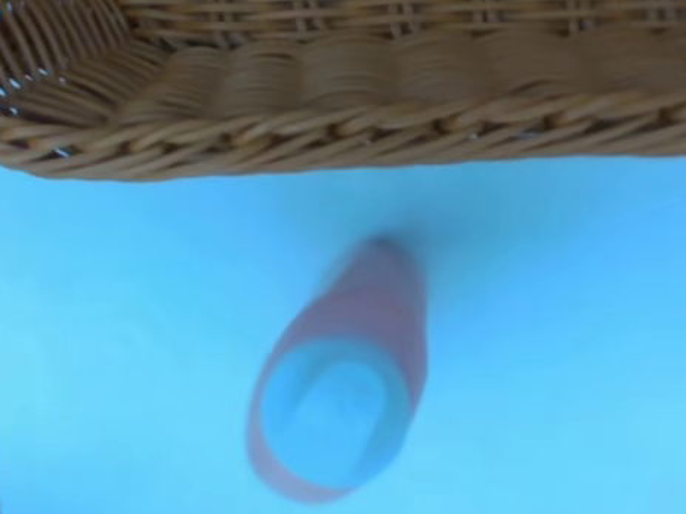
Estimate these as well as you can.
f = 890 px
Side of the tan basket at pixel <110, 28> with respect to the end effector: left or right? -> left
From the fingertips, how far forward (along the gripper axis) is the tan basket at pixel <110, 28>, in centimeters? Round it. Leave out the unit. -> 17
